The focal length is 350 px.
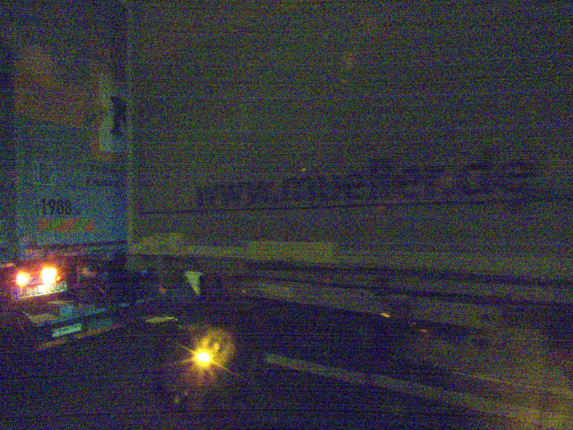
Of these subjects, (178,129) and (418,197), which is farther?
(178,129)

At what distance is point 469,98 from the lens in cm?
130

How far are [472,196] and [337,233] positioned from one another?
1.70 feet

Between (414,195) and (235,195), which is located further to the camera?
(235,195)

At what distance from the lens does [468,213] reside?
134 cm

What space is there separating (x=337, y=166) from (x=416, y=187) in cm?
33

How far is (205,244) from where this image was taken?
1.99m

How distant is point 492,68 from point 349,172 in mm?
595

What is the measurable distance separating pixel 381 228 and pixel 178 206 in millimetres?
1219

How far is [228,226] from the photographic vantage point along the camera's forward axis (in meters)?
1.89

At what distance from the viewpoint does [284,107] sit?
5.24 ft

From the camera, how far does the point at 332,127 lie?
1.57 metres

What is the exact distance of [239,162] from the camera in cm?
193

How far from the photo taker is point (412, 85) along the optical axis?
54.8 inches

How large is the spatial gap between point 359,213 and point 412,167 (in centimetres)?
27

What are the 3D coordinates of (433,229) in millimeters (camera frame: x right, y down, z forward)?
(553, 53, 1362)

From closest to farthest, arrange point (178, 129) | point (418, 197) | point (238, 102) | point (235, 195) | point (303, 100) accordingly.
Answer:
point (418, 197) → point (303, 100) → point (238, 102) → point (235, 195) → point (178, 129)

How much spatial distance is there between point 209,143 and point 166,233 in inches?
23.7

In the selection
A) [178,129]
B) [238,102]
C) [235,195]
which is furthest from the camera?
[178,129]

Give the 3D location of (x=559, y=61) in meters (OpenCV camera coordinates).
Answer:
(0.83, -0.45, 1.13)

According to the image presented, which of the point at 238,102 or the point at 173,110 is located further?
the point at 173,110

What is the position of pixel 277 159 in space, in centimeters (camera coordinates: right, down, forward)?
(-4, -25, 164)

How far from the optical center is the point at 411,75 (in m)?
1.37
